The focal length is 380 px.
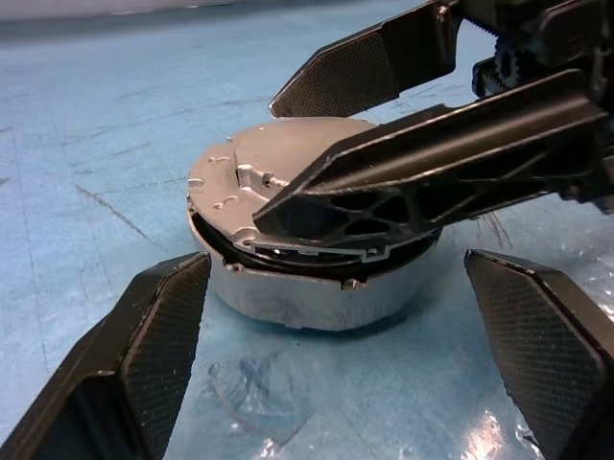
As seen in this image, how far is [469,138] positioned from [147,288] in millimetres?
71

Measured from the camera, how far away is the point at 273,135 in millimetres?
139

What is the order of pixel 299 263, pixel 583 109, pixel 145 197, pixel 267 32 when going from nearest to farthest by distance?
pixel 583 109 → pixel 299 263 → pixel 145 197 → pixel 267 32

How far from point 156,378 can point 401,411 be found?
7.9cm

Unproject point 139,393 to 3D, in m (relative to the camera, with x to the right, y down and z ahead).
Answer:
(-0.028, 0.027, 0.063)

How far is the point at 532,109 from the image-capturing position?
0.246 feet

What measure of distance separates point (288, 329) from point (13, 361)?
94 millimetres

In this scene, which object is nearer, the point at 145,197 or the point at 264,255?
the point at 264,255

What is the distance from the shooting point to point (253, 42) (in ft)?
1.319

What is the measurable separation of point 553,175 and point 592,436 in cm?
5.0

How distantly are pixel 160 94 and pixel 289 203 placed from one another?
26.0cm

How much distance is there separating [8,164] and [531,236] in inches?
11.44

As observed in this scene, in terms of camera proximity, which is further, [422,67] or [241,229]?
[422,67]

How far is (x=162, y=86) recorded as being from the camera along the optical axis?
31.3 cm

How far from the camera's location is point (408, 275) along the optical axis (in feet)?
0.396

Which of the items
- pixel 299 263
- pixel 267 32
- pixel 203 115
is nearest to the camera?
pixel 299 263

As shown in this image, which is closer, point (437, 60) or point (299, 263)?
point (299, 263)

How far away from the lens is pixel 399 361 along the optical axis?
12.9cm

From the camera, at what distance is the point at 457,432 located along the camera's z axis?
0.112 metres

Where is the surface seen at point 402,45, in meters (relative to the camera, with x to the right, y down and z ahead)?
(0.034, -0.068, 0.134)

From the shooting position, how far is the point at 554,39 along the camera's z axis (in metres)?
0.083

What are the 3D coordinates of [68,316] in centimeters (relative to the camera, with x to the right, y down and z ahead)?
(-9.1, 3.1, 14.2)

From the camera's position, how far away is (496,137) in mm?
75
